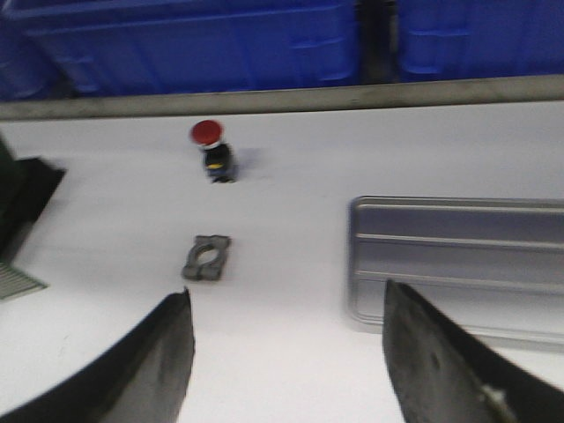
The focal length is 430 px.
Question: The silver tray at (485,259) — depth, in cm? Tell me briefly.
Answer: 41.3 cm.

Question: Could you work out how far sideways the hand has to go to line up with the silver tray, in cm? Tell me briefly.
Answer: Around 18.9 cm to the right.

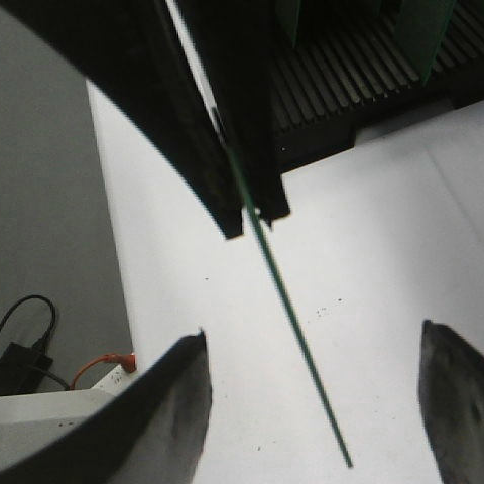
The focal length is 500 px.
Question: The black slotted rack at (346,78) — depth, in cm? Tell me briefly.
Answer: 38.0 cm.

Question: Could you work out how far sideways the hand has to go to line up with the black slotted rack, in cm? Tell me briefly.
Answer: Around 2.7 cm to the right.

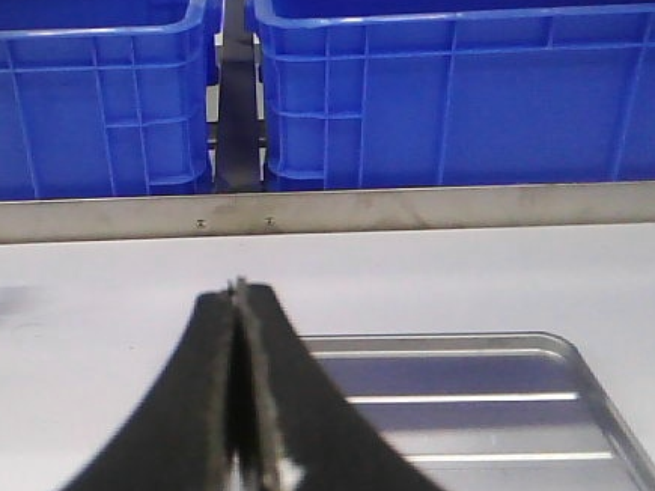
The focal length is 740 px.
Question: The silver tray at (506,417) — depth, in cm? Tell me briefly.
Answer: 38.9 cm.

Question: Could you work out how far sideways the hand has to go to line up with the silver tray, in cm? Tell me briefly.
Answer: Around 14.3 cm to the right.

